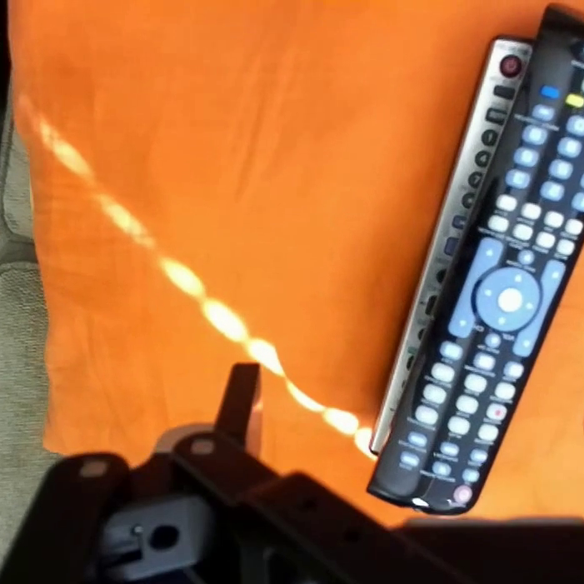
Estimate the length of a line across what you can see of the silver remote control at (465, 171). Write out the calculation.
True size ≈ 14.8 cm
Endpoints: (391, 370), (515, 38)
Apparent size = √((515 − 391)² + (370 − 38)²) = 354 px
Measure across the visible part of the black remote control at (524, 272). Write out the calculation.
True size ≈ 4.4 cm
Endpoints: (460, 248), (564, 287)
Apparent size = √((564 − 460)² + (287 − 248)²) = 111 px
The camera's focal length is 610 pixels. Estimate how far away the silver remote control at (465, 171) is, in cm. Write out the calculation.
Depth = focal length × true size ÷ apparent size = 610 × 14.8 ÷ 354 = 25.5 cm
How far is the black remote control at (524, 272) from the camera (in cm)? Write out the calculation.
Depth = focal length × true size ÷ apparent size = 610 × 4.4 ÷ 111 = 24.2 cm
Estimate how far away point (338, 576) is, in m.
0.077
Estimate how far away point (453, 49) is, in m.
0.251
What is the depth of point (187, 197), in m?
0.271
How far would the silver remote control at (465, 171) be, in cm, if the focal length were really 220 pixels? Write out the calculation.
Depth = focal length × true size ÷ apparent size = 220 × 14.8 ÷ 354 = 9.2 cm
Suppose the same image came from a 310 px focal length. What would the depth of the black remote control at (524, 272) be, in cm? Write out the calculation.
Depth = focal length × true size ÷ apparent size = 310 × 4.4 ÷ 111 = 12.3 cm
